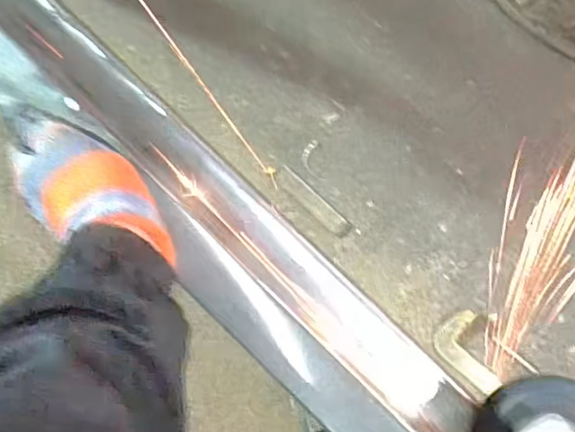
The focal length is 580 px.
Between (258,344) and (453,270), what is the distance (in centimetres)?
84.9

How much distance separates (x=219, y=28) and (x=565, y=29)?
0.690 m

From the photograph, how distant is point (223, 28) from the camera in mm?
1211

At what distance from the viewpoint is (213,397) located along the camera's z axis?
121.5 centimetres

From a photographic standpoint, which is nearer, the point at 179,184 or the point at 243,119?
the point at 179,184

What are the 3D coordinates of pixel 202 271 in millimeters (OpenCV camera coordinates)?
(-56, 36, 384)

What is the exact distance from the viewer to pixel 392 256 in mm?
1178

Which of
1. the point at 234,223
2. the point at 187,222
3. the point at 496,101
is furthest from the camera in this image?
the point at 496,101

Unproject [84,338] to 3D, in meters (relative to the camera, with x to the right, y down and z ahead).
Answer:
(-0.091, 0.055, 0.262)

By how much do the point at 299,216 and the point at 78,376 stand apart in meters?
0.950

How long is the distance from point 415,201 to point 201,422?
634 mm

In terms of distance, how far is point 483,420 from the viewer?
397 mm

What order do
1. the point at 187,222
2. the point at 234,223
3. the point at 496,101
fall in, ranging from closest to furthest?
the point at 187,222, the point at 234,223, the point at 496,101

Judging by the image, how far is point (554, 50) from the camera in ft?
3.770

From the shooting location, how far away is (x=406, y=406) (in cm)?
40.3

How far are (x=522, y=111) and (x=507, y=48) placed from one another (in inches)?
5.17

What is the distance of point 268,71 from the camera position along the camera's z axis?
1.224 m

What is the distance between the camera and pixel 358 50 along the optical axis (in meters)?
1.208

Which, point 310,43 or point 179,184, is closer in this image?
point 179,184

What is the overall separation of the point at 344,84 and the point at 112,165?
92.2cm

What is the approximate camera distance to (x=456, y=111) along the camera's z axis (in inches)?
46.82

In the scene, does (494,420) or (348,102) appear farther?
(348,102)

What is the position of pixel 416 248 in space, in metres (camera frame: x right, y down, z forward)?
(0.260, 0.066, 1.173)
